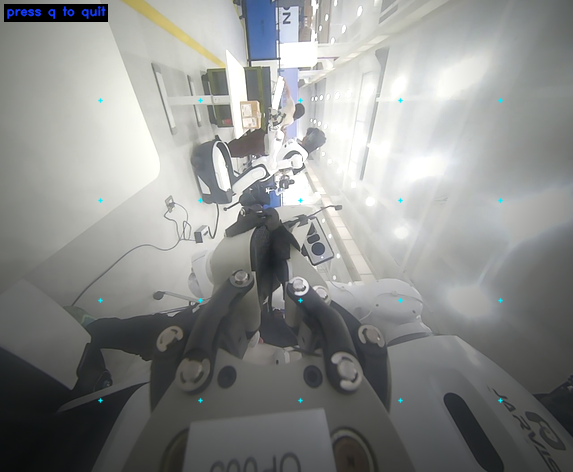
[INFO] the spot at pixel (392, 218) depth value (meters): 4.46
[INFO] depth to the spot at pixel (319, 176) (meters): 7.22
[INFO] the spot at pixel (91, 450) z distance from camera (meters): 0.38
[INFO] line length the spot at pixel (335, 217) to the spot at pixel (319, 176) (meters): 1.71
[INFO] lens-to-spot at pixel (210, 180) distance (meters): 2.20
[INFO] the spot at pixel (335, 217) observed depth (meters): 6.59
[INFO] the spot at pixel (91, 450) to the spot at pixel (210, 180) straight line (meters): 2.11
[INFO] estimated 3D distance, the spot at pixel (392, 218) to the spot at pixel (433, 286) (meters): 1.58
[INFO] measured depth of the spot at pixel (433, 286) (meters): 3.54
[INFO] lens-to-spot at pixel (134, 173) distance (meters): 0.42
